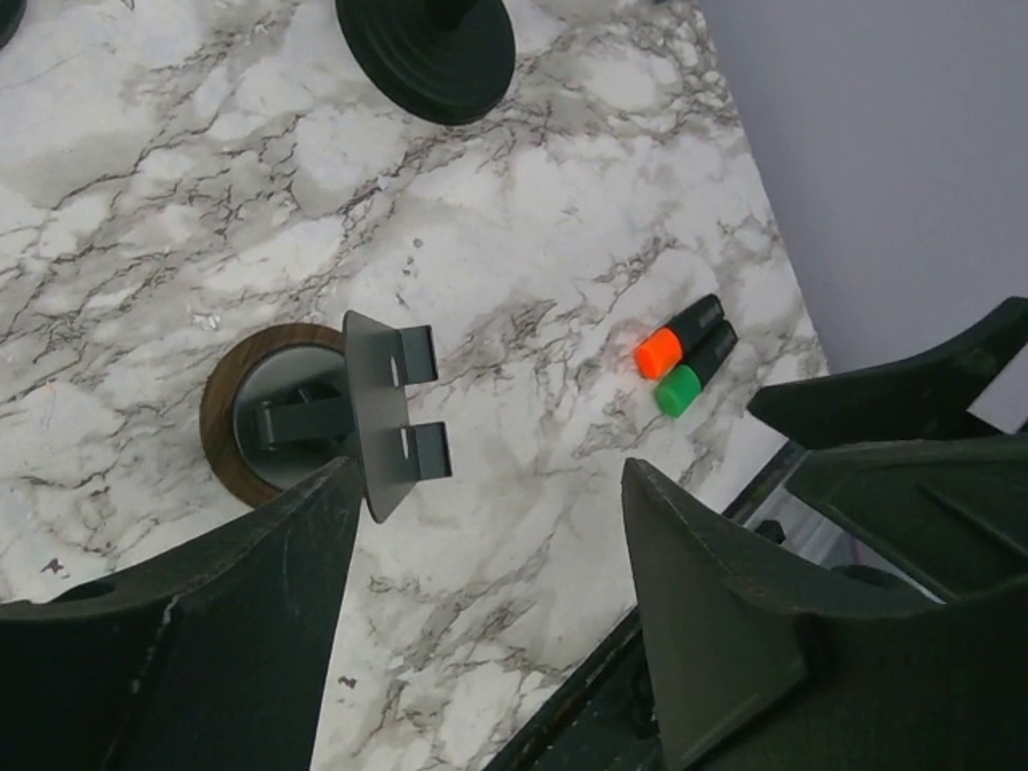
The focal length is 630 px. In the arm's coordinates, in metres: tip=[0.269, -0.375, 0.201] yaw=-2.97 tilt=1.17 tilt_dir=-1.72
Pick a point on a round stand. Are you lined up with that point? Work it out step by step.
Round stand: pixel (437, 57)
Where the gripper would land if lowered vertically: (373, 482)
Error right in the image ≈ 0.066 m
Error up in the image ≈ 0.245 m
Image right, in the arm's axes = (cos(yaw), sin(yaw)) = (cos(-2.97), sin(-2.97)) = (-0.985, -0.171)
Image up, in the arm's axes = (-sin(yaw), cos(yaw)) = (0.171, -0.985)
Move = error right × image right + error up × image up = 0.066 × (-0.985, -0.171) + 0.245 × (0.171, -0.985) = (-0.023, -0.253) m
New position = tip + move = (0.269, -0.375) + (-0.023, -0.253) = (0.246, -0.628) m
Distance to move = √((-0.023)² + (-0.253)²) = 0.254 m
Lined up (within 0.02 m)? 0.254 ≥ 0.02, so no
